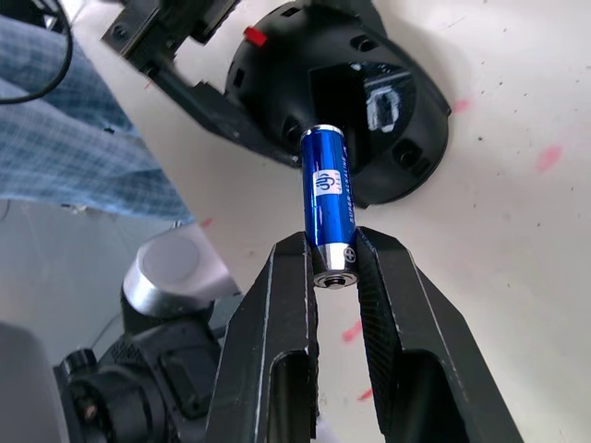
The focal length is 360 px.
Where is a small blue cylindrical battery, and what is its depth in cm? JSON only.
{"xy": [328, 202], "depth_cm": 10.2}
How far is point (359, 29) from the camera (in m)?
0.140
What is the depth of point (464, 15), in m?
0.142
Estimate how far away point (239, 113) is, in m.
0.149
